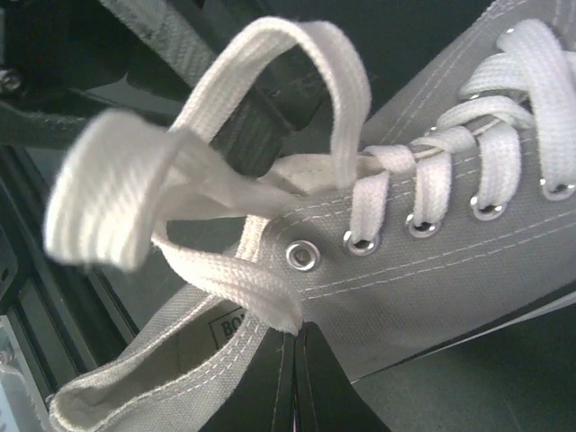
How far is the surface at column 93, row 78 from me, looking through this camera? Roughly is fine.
10 cm
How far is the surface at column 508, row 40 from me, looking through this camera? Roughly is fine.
9 cm
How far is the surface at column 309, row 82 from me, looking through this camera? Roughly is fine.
11 cm
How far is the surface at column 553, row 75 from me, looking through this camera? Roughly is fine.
8 cm
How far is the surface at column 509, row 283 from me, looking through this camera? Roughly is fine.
9 cm
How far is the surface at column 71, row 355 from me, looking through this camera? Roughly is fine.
23 cm
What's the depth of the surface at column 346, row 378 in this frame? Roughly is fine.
6 cm
